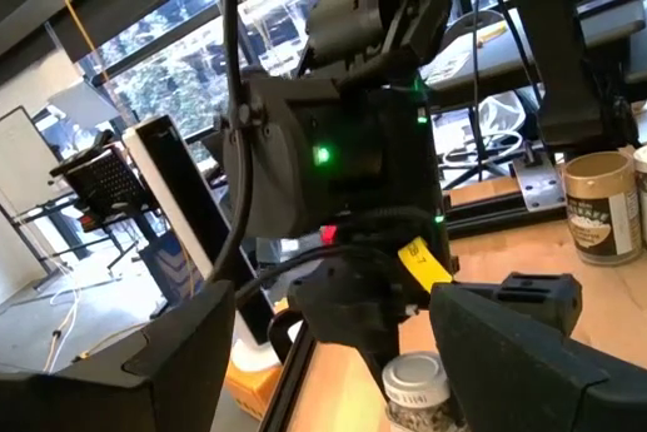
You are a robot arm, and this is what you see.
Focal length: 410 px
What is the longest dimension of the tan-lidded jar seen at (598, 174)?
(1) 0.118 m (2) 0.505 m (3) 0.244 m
(1)
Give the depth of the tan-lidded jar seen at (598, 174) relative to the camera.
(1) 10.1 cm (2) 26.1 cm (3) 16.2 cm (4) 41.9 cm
(4)
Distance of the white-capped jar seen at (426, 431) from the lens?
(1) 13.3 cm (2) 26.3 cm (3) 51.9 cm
(2)
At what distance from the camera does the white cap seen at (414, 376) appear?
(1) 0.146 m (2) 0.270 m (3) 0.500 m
(2)
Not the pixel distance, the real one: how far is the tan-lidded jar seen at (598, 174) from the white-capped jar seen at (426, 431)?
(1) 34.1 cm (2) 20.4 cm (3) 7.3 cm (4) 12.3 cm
(1)
